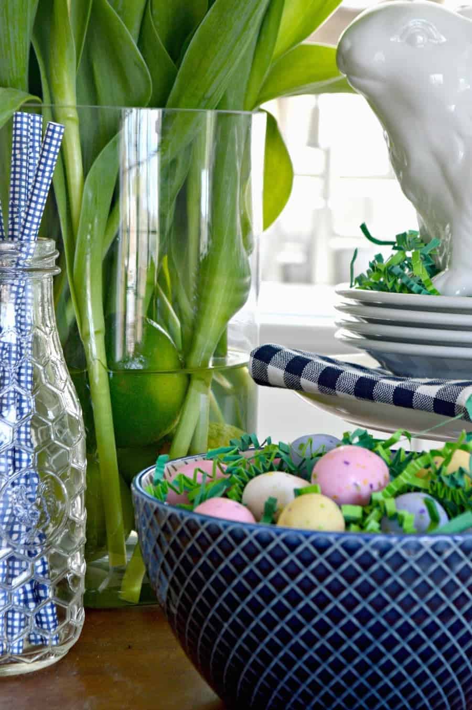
<question>I want to know how far the green tulip leaf at (95, 233) is from the camera.</question>
<answer>~581 mm.</answer>
<question>Does the width of the pink speckled candy egg at (351, 475) exceed 8.2 mm?</question>
<answer>Yes.</answer>
<question>Depth to the pink speckled candy egg at (351, 475), please.</question>
<answer>~449 mm.</answer>
<question>Which has more distance from the camera: the green plant stem at (106, 444) or the yellow candy egg at (312, 514)?</question>
<answer>The green plant stem.</answer>
